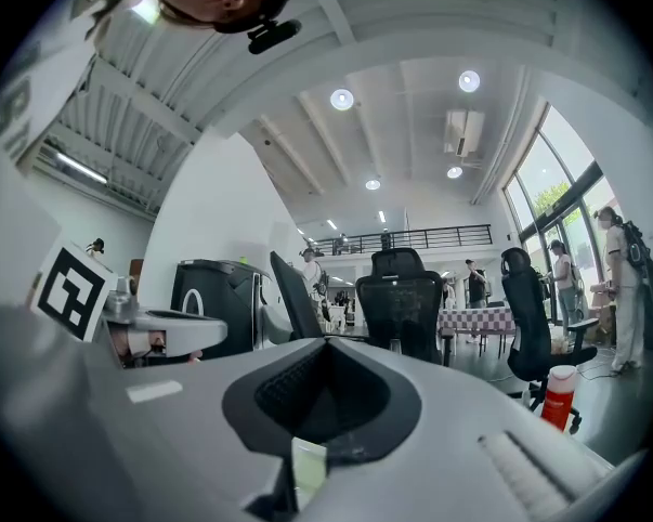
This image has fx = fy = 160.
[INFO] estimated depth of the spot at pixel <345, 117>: 13.0 ft.
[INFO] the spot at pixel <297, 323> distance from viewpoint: 1.4 ft.
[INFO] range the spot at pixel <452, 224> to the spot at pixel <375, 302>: 19.7 ft.
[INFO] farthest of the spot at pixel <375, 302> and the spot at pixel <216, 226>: The spot at pixel <216, 226>.
